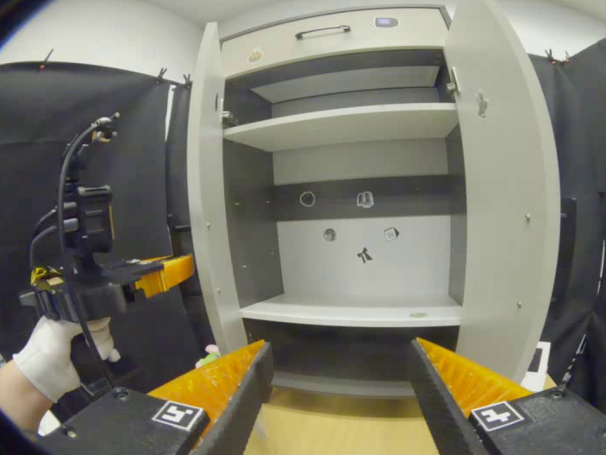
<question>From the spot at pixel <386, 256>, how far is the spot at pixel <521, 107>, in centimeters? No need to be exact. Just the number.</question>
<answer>49</answer>
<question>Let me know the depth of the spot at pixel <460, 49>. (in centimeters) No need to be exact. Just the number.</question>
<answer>22</answer>
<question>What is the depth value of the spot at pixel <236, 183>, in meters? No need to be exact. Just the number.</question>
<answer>0.47</answer>
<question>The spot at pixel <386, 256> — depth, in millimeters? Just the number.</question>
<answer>590</answer>
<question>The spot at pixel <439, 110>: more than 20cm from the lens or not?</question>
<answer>yes</answer>
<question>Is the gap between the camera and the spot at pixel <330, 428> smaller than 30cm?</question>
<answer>no</answer>
